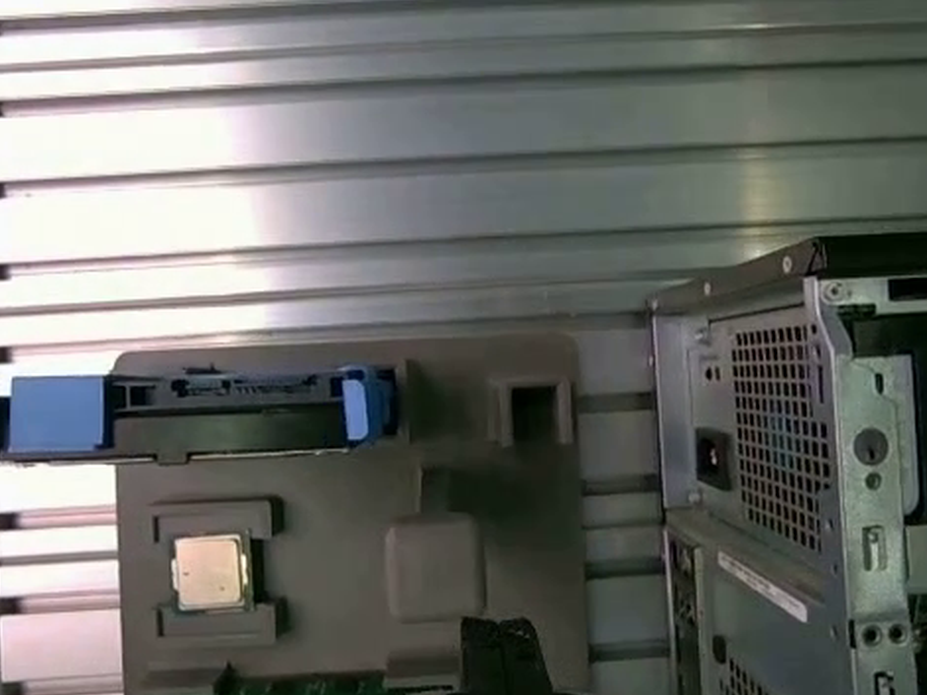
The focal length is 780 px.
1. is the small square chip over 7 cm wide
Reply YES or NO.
NO
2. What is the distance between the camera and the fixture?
36.5 cm
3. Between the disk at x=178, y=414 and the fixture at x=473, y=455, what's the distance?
17.4 cm
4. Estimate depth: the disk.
21.7 cm
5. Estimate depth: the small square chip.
34.7 cm
